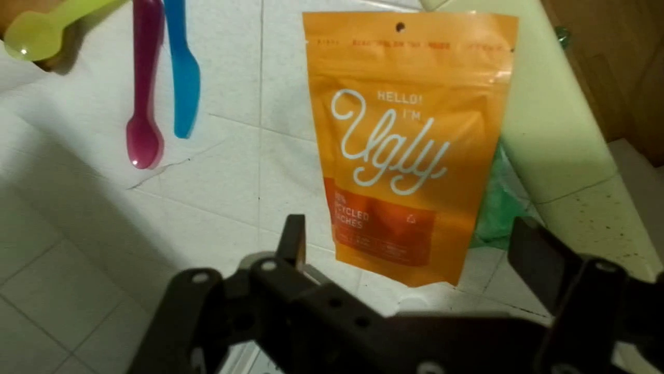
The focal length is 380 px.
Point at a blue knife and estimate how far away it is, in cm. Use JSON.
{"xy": [185, 88], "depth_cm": 31.5}
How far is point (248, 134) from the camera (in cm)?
32.2
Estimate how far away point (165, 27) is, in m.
0.292
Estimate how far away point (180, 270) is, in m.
0.459
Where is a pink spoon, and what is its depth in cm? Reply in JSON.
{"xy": [146, 88], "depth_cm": 32.3}
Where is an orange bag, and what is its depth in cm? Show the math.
Position in the image: (404, 140)
Edge pixels: (318, 149), (495, 149)
Apparent size = 495 - 318 = 177 px
Physical size ≈ 12.7 cm
Distance from the camera = focal length · physical size / apparent size = 380 · 12.7 / 177 = 27.3 cm
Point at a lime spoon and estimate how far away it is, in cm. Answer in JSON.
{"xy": [39, 34], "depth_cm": 29.7}
